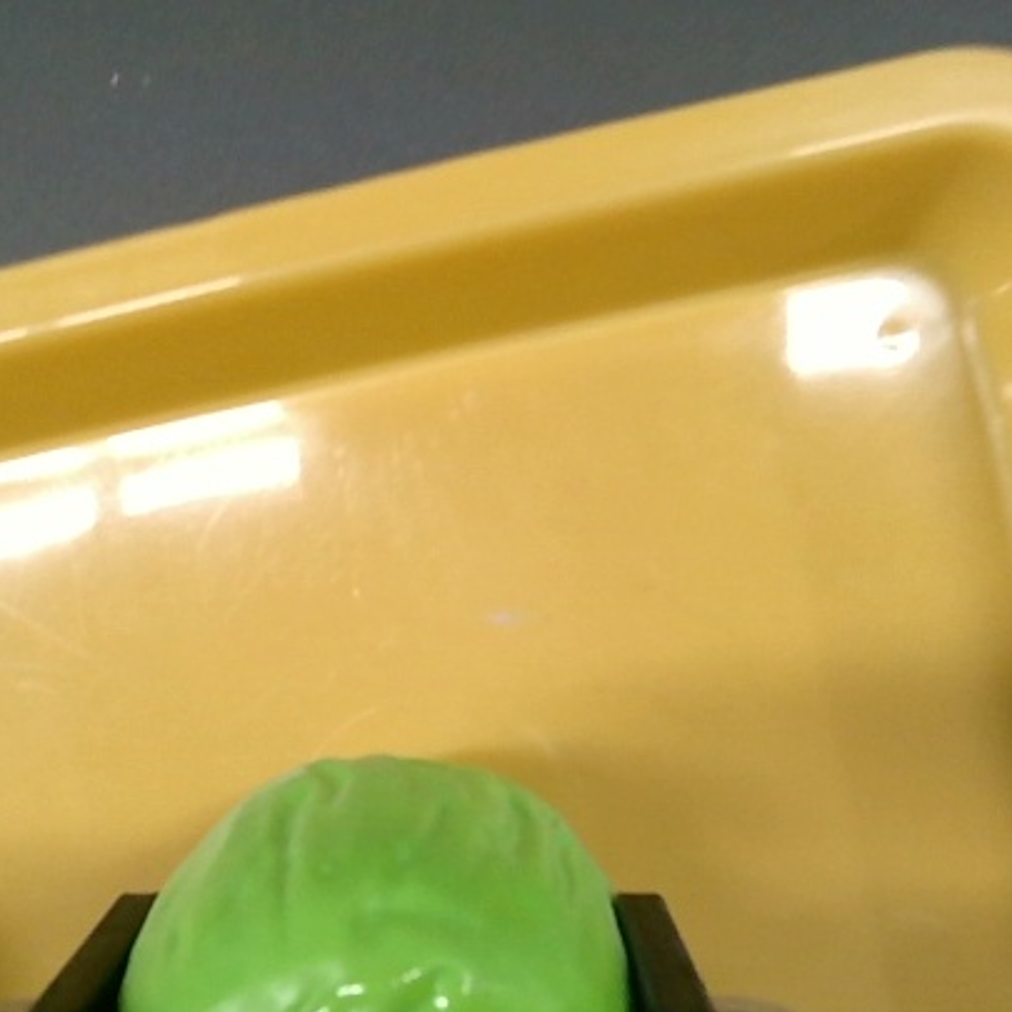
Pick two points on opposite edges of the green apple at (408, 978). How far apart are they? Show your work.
Actual size ≈ 6.3 cm
Endpoints: (126, 978), (628, 978)
Size in the image = 628 − 126 = 502 px
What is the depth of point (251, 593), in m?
0.194
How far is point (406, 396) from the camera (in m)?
0.192
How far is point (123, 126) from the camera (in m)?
0.196
